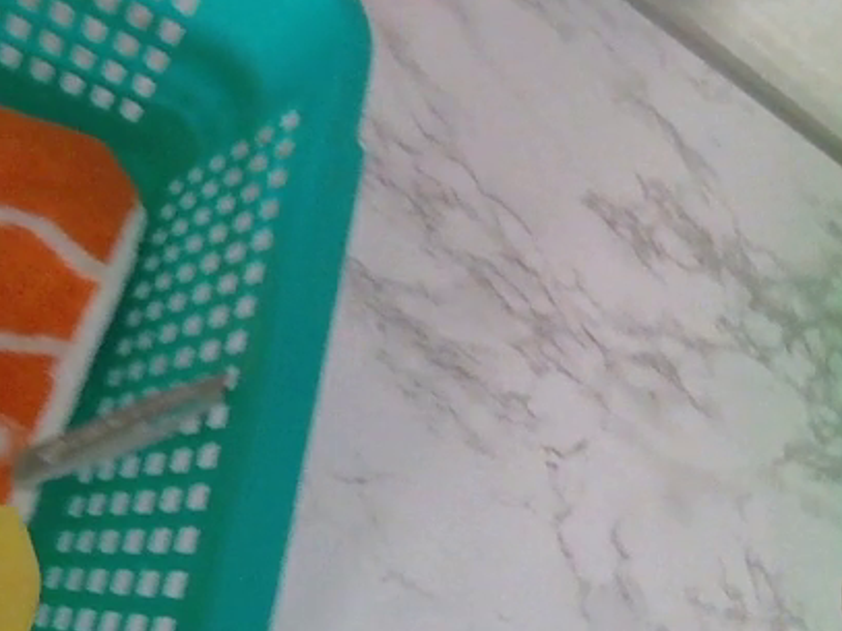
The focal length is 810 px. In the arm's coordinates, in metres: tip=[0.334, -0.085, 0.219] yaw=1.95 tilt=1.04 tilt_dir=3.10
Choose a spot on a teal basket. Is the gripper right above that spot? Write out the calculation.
Teal basket: at (272, 81)
Where the gripper would land: (123, 591)
Offset right in the image ≈ 0.020 m
Offset up in the image ≈ 0.159 m
Image right, in the arm's axes = (cos(yaw), sin(yaw)) = (cos(1.95), sin(1.95)) = (-0.370, 0.929)
Image up, in the arm's axes = (-sin(yaw), cos(yaw)) = (-0.929, -0.370)
Move = offset right * image right + offset up * image up = 0.020 * (-0.370, 0.929) + 0.159 * (-0.929, -0.370) = (-0.155, -0.040) m
Target = tip + move = (0.334, -0.085) + (-0.155, -0.040) = (0.179, -0.125) m
Length of the move = sqrt((-0.155)^2 + (-0.040)^2) = 0.160 m
Lined up (within 0.02 m)? 0.160 >= 0.02, so no
